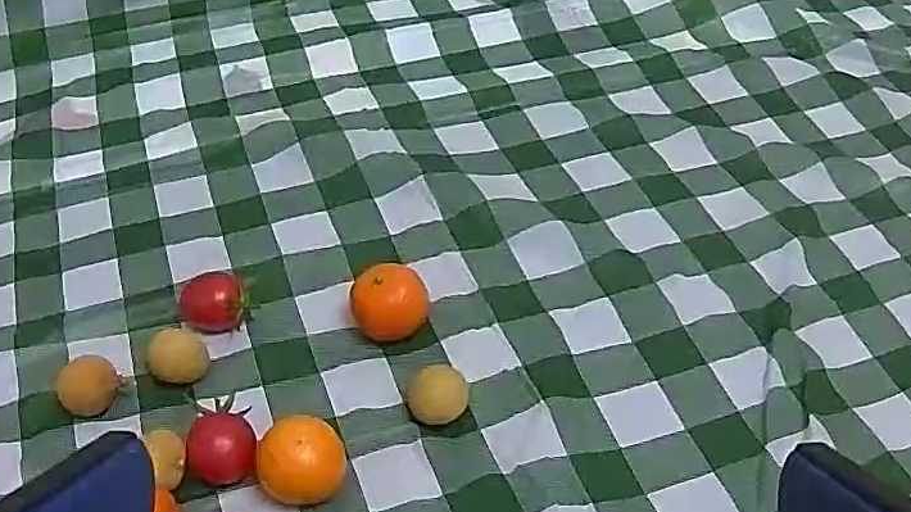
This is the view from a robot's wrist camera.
> Tell me the width of the orange at <297, 452> in the real world.
a. 37 millimeters b. 24 millimeters
a. 37 millimeters
> Checking: how far is the small yellow fruit at <439, 394> from the orange at <297, 452>?
a. 72 millimeters b. 136 millimeters
a. 72 millimeters
> Depth to the red tomato at <211, 302>, please.
a. 469 millimeters b. 101 millimeters c. 218 millimeters d. 47 millimeters
a. 469 millimeters
